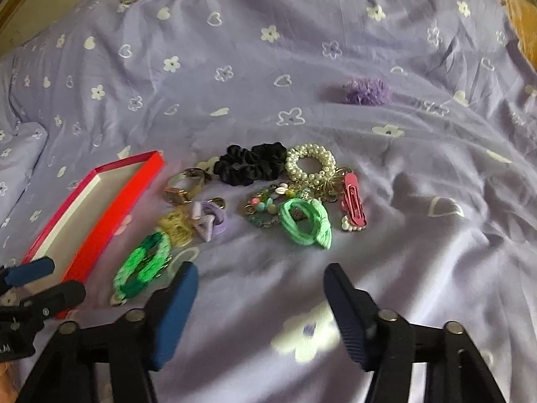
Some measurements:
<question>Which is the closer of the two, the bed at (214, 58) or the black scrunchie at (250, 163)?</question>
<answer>Of the black scrunchie at (250, 163) and the bed at (214, 58), the one nearer the lens is the black scrunchie.</answer>
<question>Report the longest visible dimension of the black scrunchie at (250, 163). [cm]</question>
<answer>In the real world, the longest dimension of the black scrunchie at (250, 163) is about 8.5cm.</answer>
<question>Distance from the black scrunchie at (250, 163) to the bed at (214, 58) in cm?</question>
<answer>Between the bed at (214, 58) and the black scrunchie at (250, 163), the distance is 38.1cm.</answer>
